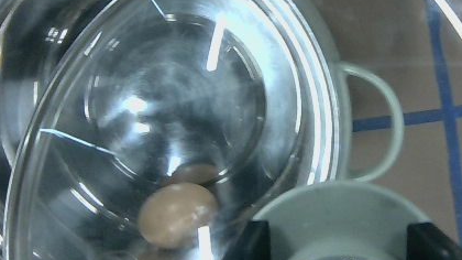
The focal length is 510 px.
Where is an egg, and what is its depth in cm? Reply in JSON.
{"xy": [171, 215], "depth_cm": 31.9}
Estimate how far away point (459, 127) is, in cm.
40.7
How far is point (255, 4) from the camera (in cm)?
29.0
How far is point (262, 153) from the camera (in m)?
0.331
